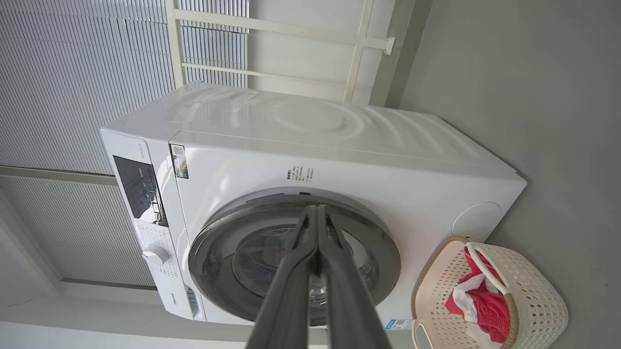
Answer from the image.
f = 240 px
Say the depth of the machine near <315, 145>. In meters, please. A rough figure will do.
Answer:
0.47 meters
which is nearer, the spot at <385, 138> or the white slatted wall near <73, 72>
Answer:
The spot at <385, 138>
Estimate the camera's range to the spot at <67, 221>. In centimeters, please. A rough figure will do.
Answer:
170 centimeters
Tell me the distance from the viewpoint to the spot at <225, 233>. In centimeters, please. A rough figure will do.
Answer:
49 centimeters
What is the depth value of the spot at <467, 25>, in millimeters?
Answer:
737 millimeters
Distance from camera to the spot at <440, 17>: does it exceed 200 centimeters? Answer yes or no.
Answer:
No
